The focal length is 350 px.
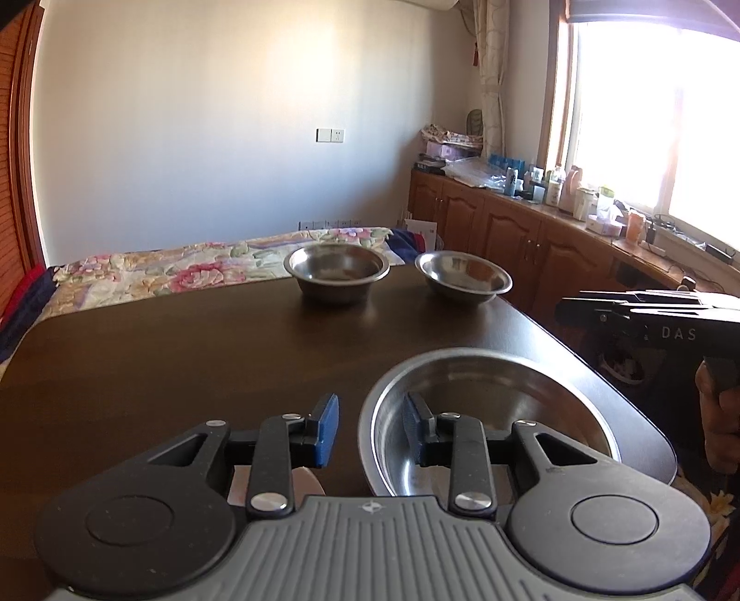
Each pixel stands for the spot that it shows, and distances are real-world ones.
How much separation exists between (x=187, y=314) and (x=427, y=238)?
6.153ft

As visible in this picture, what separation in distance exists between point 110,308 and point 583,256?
1419mm

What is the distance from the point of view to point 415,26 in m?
1.731

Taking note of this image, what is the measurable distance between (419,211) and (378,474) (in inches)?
86.46

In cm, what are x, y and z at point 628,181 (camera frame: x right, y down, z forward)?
(129.3, -62.6, 130.4)

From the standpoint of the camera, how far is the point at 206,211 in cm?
185.3

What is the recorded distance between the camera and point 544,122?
1.573 metres

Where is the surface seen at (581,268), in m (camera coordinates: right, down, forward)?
(0.824, -0.138, 1.164)

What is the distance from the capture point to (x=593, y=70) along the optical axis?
4.221ft

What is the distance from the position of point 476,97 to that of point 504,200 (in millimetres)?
1091

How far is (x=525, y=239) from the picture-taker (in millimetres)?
1431

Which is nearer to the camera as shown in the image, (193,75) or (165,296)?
(165,296)

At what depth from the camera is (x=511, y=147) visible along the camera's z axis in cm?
185.0

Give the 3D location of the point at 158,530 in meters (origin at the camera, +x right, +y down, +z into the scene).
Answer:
(-0.038, 0.040, 0.042)

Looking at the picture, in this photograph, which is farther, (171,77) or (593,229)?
(171,77)

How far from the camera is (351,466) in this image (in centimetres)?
22.1

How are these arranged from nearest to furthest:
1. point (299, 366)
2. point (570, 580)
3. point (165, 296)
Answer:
point (570, 580) → point (299, 366) → point (165, 296)

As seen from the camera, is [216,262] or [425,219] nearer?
[216,262]

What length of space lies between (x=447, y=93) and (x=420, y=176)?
26.36 inches

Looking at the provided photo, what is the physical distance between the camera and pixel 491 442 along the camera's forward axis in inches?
3.57

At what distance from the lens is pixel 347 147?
201.4cm

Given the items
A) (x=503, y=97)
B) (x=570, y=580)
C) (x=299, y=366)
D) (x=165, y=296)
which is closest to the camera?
(x=570, y=580)

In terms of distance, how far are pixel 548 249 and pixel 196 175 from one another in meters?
1.878
